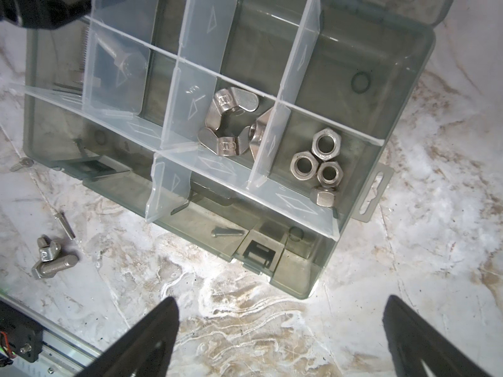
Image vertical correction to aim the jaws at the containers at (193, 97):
up
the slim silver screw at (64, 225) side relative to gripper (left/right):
left
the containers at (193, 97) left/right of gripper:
left
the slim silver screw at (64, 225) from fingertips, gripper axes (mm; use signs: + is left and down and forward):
279, 77, 165
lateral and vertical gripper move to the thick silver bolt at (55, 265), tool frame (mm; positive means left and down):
294, 123
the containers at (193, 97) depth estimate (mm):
173
